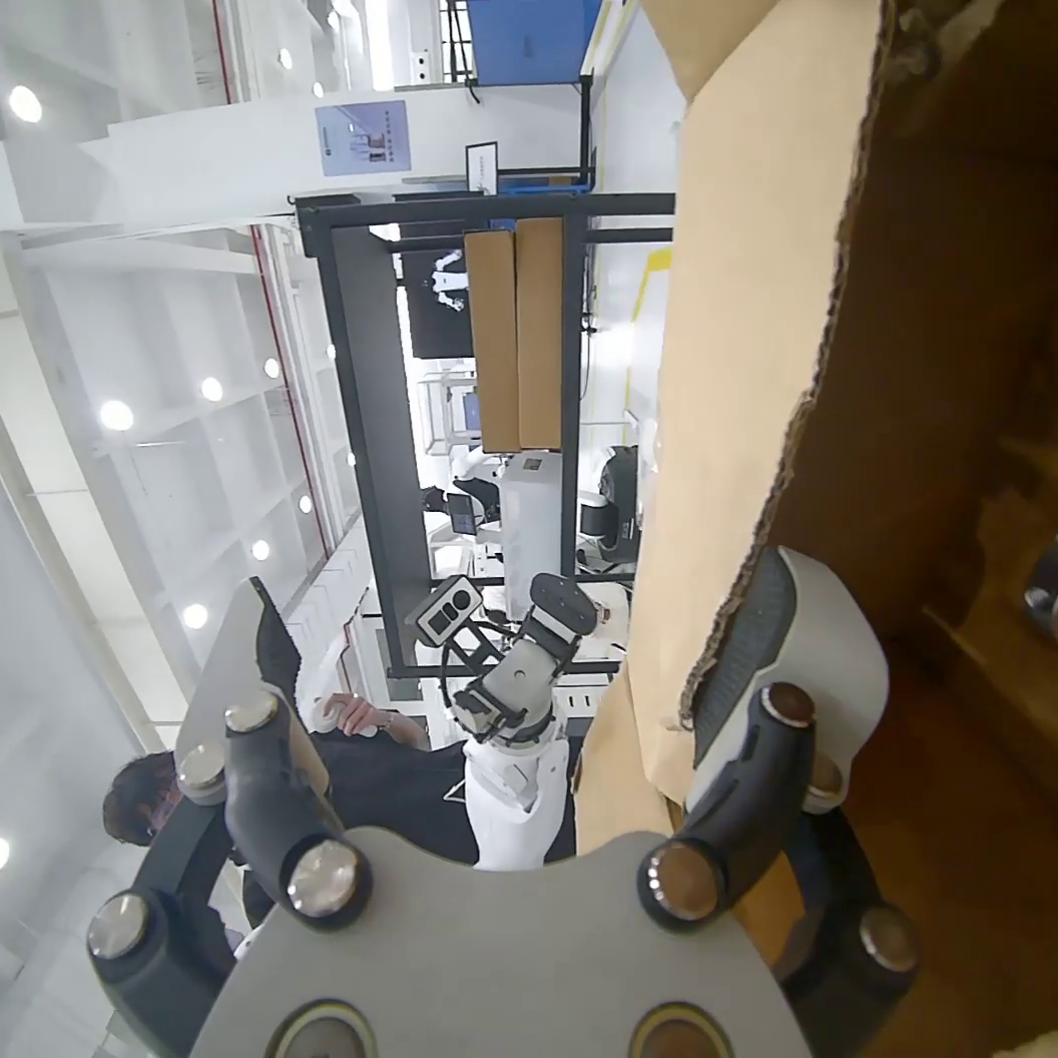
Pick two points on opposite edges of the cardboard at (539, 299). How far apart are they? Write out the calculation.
True span ≈ 29.3 cm
Edges: (539, 218), (539, 448)
Span in pixels = 448 - 218 = 230 px
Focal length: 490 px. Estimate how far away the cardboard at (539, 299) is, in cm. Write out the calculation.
Distance from the camera = focal length · true span / span in pixels = 490 · 29.3 / 230 = 62.4 cm
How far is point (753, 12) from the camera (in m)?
0.091
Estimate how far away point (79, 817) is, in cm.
309.2
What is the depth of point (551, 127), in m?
2.737
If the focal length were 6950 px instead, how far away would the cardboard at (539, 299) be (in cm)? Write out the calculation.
Distance from the camera = focal length · true span / span in pixels = 6950 · 29.3 / 230 = 885.4 cm
